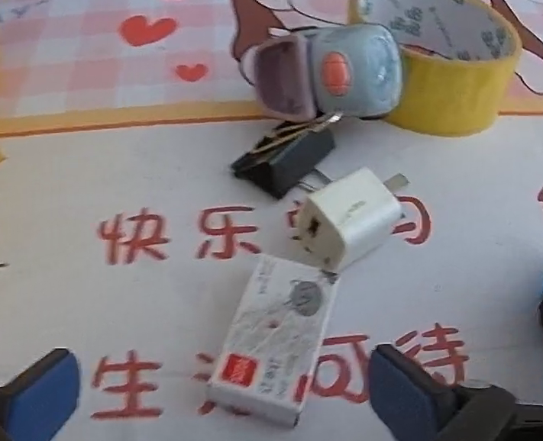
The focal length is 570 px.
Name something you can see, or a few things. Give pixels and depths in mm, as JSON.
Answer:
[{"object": "yellow tape roll", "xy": [439, 66], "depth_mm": 238}, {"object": "small white card box", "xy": [273, 341], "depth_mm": 180}]

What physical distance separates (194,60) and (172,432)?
0.194m

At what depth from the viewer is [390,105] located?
0.232 meters

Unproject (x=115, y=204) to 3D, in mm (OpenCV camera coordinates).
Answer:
(-64, -7, 230)

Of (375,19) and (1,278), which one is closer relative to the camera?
(1,278)

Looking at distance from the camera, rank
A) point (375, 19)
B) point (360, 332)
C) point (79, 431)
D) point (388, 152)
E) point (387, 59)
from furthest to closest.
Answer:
point (375, 19), point (388, 152), point (387, 59), point (360, 332), point (79, 431)

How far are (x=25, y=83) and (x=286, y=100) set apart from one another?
145mm

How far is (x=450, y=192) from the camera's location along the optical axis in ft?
0.802

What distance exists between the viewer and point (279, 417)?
0.174 meters

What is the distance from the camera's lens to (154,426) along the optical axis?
0.175 m

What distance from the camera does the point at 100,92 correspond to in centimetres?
27.3

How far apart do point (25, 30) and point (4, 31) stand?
1.4 cm

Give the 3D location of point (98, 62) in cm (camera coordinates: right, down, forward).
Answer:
(-9.2, -8.5, 28.9)

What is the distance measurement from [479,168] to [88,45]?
21.8 cm

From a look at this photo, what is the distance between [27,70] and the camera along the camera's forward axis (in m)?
0.283

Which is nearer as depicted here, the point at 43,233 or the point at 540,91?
the point at 43,233

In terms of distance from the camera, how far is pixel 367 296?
0.210 metres

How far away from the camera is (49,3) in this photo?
0.327 meters
